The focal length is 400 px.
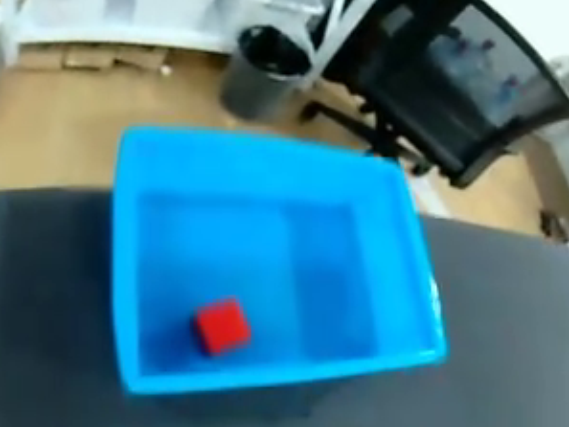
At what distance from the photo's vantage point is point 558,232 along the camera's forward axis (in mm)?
2136

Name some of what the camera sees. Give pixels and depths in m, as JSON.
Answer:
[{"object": "red cube", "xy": [223, 324], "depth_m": 0.254}]

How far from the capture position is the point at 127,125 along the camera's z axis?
1.198 m

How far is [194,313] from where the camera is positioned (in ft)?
0.917

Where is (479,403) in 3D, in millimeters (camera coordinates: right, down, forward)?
(213, 188, 359)

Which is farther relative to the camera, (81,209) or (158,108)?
(158,108)

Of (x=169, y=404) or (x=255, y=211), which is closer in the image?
(x=169, y=404)

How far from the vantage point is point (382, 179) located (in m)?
0.345

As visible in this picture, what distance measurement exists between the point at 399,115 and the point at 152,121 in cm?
74.9

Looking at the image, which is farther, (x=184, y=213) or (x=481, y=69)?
(x=481, y=69)

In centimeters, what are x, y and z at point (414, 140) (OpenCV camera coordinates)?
(37.7, -22.8, 114.0)

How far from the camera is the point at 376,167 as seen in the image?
13.05 inches

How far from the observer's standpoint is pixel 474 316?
409 millimetres

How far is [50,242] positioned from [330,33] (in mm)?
1367

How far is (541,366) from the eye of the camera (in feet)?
1.424

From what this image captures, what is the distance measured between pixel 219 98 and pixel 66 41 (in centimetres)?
57.8

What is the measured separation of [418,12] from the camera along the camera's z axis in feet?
2.997

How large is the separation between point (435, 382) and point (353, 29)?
1296mm
